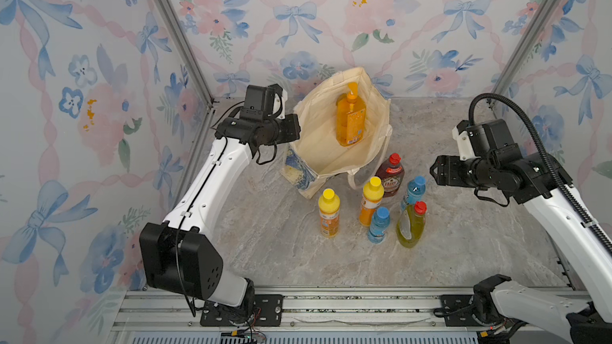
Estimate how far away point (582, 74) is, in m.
0.83
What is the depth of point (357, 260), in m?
0.84
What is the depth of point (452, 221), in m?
0.92
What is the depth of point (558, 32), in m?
0.92
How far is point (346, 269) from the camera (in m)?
0.82
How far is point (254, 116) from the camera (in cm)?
61.6
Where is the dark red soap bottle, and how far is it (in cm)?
(391, 173), 85.5 cm
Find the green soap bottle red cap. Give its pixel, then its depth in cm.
(410, 226), 78.4 cm
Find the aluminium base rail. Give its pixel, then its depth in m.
(317, 320), 0.748 m
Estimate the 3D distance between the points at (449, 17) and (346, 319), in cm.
96.0
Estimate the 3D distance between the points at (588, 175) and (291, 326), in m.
0.88
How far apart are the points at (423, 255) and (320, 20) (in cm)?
80.4
